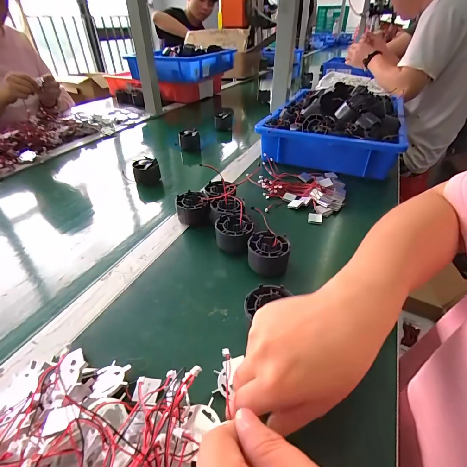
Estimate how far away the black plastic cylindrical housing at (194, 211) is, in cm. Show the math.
Edges: (192, 191), (192, 227)
Physical size: about 5.6 cm
Size in the image = 227 - 191 = 36 px
Focal length: about 280 px
Distance from the camera = focal length * physical size / size in the image = 280 * 5.6 / 36 = 43.6 cm
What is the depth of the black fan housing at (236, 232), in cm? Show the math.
Edges: (234, 213), (234, 255)
Physical size: about 5.8 cm
Size in the image = 255 - 213 = 42 px
Distance from the camera = focal length * physical size / size in the image = 280 * 5.8 / 42 = 38.7 cm
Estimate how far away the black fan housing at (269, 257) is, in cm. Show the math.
Edges: (269, 231), (269, 277)
Physical size: about 5.9 cm
Size in the image = 277 - 231 = 46 px
Distance from the camera = focal length * physical size / size in the image = 280 * 5.9 / 46 = 35.9 cm
